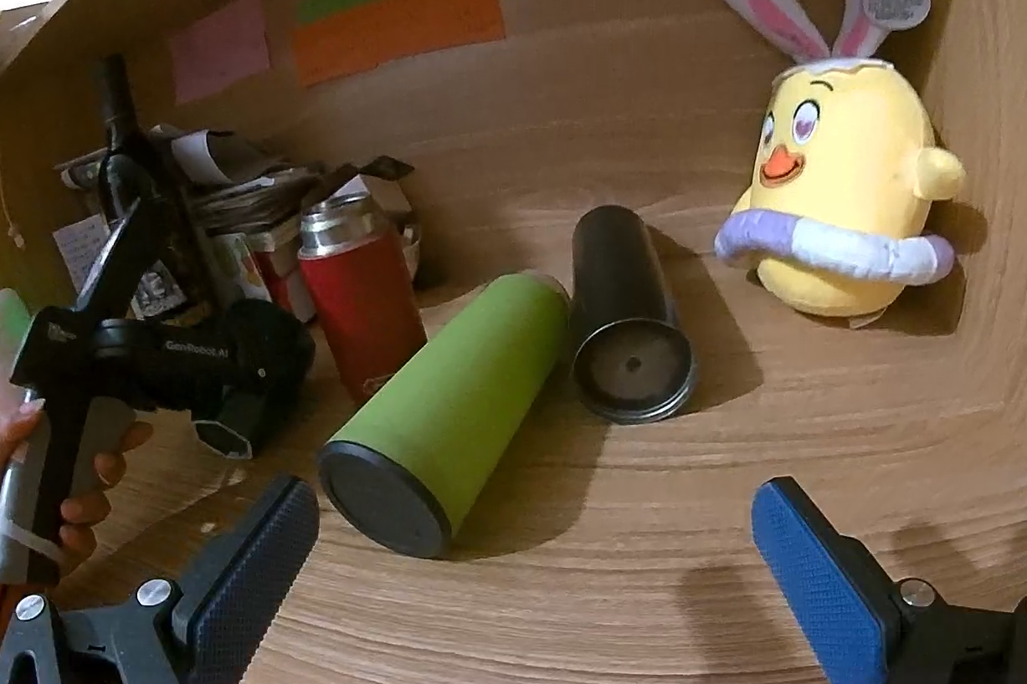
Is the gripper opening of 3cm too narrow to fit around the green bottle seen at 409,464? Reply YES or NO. YES
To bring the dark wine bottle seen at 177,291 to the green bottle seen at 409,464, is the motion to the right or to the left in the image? right
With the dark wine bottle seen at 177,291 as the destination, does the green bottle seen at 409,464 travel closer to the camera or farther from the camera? farther
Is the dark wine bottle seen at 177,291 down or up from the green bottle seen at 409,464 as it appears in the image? up
